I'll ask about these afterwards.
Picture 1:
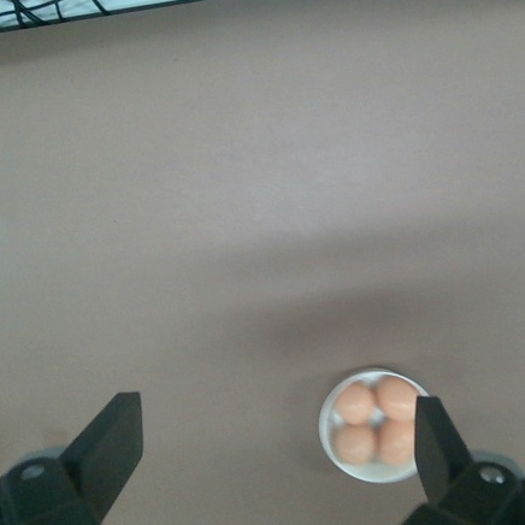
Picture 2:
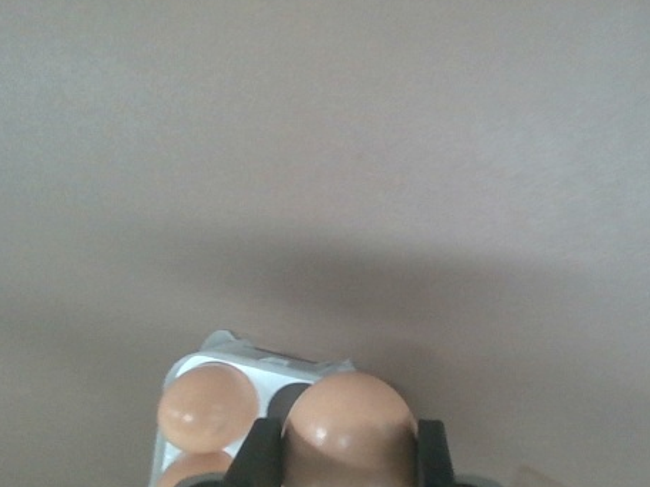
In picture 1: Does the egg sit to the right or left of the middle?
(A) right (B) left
A
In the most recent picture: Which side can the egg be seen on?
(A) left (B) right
A
